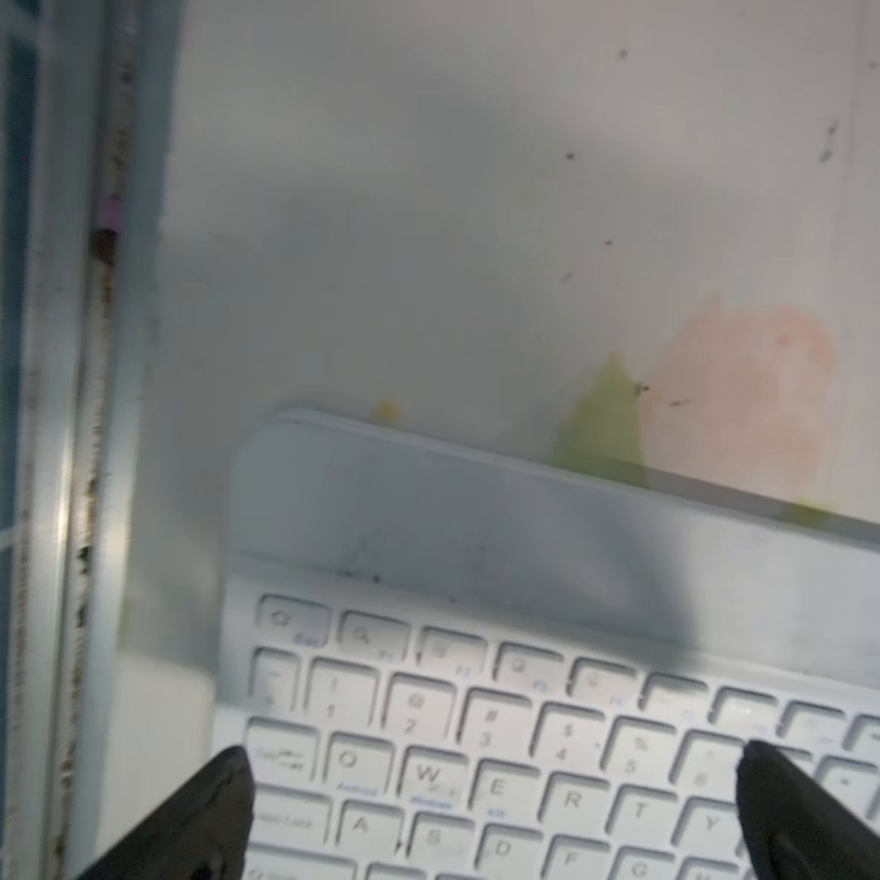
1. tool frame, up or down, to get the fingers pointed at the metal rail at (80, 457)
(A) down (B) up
B
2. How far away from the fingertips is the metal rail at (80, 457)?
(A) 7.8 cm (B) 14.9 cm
B
